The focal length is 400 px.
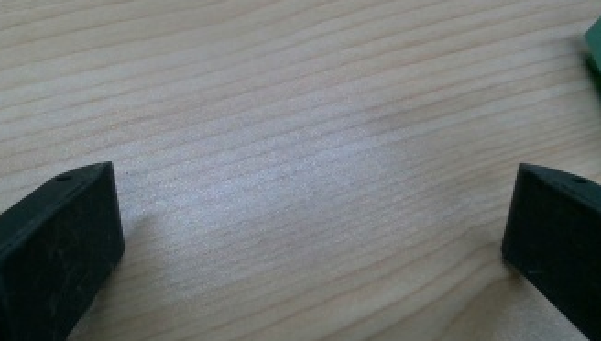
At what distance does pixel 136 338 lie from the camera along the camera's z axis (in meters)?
0.087

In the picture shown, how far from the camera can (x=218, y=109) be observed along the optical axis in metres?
0.112

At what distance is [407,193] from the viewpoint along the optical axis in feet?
0.346

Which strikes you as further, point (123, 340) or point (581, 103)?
point (581, 103)

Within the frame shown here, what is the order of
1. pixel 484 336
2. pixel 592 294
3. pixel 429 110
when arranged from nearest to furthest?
pixel 592 294
pixel 484 336
pixel 429 110

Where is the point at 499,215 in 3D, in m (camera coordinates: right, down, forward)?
(0.050, 0.011, 0.105)

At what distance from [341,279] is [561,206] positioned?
0.153ft

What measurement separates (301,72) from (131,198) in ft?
0.198

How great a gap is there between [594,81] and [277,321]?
4.60 inches

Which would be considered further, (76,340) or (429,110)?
(429,110)

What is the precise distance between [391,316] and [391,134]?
4.7 centimetres

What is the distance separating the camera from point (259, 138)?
0.109 metres

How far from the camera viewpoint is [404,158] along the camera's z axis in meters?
0.109

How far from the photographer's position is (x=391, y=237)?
10.0 cm

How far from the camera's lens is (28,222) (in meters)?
0.058

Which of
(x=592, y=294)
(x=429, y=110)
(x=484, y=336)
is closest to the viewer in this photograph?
(x=592, y=294)

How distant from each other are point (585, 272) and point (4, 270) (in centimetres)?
9.0

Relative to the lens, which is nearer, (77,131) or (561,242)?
(561,242)

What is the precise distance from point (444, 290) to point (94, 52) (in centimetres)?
11.9

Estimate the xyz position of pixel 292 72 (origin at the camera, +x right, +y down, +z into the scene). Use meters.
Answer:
(-0.003, -0.030, 0.119)

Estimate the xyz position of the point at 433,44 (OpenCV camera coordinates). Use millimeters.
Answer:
(42, -40, 127)

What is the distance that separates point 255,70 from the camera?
118 mm

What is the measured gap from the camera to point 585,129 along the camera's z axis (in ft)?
0.384
